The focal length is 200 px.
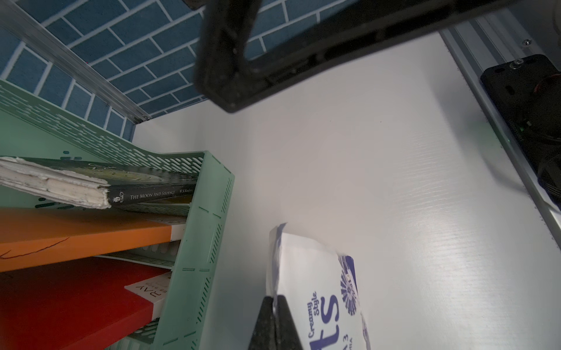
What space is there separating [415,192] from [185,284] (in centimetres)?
33.2

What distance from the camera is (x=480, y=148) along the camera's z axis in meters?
0.27

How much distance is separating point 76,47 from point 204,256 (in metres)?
0.50

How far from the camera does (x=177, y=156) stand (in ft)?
1.04

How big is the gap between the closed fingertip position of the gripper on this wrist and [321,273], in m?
0.04

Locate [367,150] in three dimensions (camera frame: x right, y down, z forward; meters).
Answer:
(0.150, -0.056, 0.316)

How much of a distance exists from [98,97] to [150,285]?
0.48 m

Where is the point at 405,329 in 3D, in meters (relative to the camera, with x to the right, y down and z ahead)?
(0.155, 0.156, 0.231)

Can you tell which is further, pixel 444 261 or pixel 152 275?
pixel 152 275

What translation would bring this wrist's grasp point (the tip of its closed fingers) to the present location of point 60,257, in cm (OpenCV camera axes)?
(-17.0, 0.1, 6.1)

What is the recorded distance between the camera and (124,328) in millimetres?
195

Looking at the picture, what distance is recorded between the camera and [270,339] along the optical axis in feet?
0.22

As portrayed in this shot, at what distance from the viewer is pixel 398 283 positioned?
0.25 meters

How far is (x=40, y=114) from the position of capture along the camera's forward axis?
0.28 m

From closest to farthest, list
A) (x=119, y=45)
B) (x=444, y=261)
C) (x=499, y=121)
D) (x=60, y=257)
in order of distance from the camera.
(x=60, y=257), (x=444, y=261), (x=499, y=121), (x=119, y=45)

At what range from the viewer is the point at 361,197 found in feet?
0.96

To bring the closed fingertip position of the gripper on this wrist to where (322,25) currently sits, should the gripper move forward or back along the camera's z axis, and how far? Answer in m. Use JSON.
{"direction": "back", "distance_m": 0.037}

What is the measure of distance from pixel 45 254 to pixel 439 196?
1.359 ft

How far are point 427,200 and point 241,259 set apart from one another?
0.28m

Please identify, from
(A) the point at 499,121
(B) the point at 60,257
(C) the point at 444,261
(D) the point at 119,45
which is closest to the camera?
(B) the point at 60,257

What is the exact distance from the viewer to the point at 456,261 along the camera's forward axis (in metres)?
0.24

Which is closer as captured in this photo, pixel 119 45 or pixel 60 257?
pixel 60 257

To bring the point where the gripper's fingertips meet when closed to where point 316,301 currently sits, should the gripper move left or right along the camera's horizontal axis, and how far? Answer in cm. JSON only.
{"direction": "right", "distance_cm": 2.2}

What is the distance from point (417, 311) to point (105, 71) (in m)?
0.73

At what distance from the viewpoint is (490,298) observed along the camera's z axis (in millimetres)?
219

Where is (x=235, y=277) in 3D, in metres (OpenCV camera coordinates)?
(-0.061, 0.133, 0.309)
